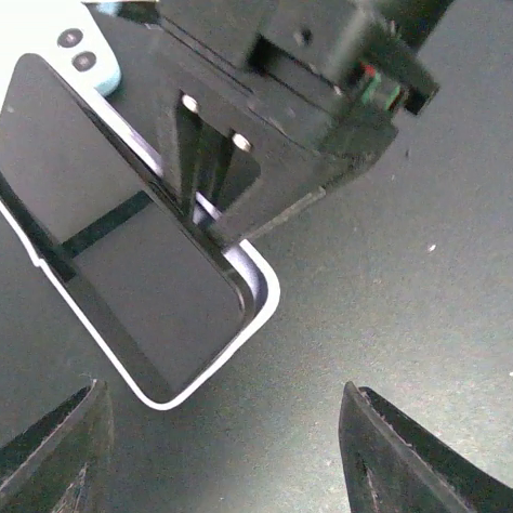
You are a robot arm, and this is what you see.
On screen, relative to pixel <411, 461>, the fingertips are higher.
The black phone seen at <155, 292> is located 6 centimeters from the end effector's fingertips.
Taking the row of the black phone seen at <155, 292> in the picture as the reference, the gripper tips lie below it.
